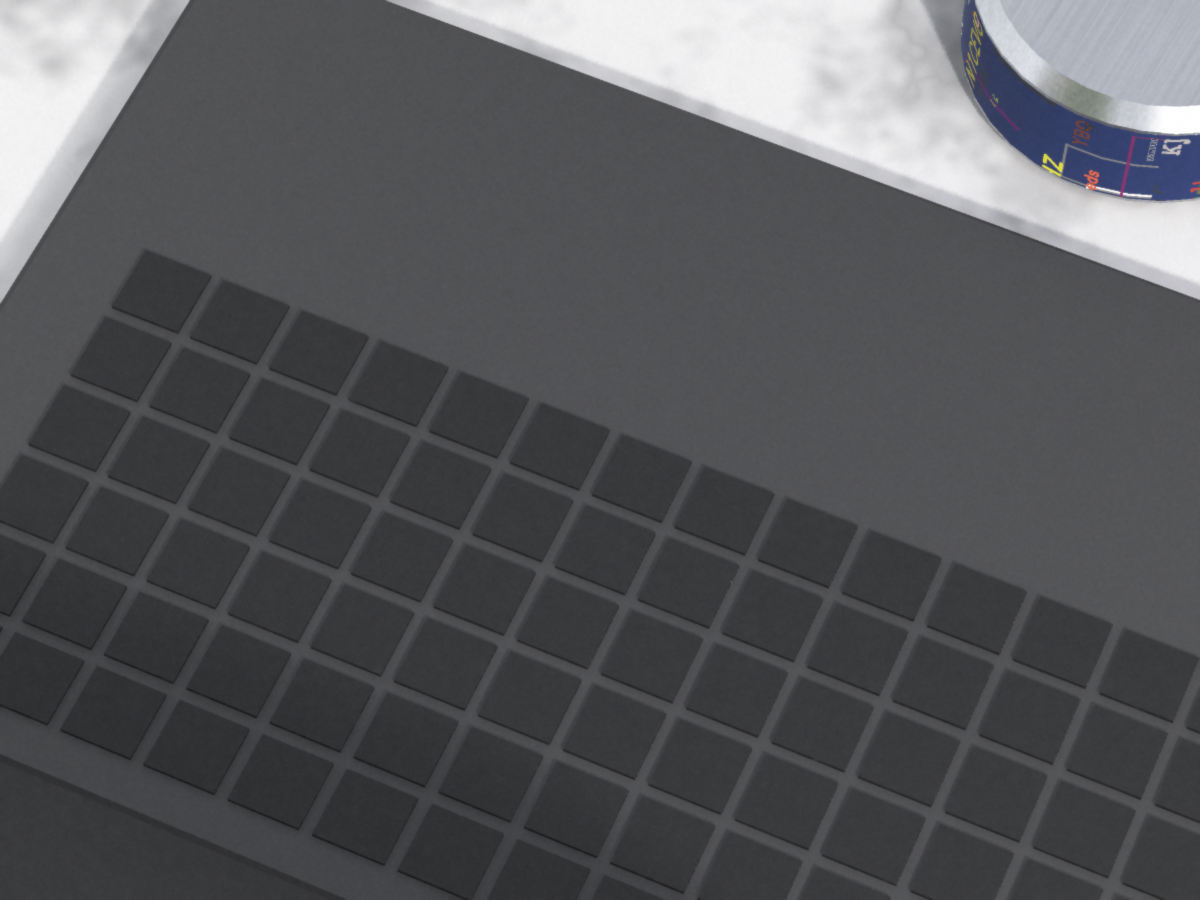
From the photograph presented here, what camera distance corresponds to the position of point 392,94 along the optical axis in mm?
883

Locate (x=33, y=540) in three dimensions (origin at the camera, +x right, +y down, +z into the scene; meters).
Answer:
(-0.119, 0.019, 0.824)

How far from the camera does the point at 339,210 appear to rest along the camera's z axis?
34.13 inches

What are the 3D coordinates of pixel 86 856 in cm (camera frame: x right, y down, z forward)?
(-9.5, 7.5, 73.0)

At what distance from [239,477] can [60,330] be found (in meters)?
0.06

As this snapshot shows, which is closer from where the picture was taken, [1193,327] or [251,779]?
[251,779]

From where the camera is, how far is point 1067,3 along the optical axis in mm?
869

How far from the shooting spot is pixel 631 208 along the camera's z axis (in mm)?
868

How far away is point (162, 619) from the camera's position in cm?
81.3

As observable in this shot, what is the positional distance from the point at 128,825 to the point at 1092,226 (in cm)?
26.1

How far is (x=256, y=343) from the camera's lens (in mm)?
848

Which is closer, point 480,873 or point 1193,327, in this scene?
point 480,873

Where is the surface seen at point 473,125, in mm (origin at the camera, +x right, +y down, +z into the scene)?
(-28, -72, 879)

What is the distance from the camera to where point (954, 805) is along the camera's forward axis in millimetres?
793

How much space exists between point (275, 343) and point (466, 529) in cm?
6.2

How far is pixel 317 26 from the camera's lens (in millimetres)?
892

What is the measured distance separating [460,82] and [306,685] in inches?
6.12

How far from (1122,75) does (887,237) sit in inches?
2.44

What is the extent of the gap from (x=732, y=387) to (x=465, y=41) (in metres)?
0.11

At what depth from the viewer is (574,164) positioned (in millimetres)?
874
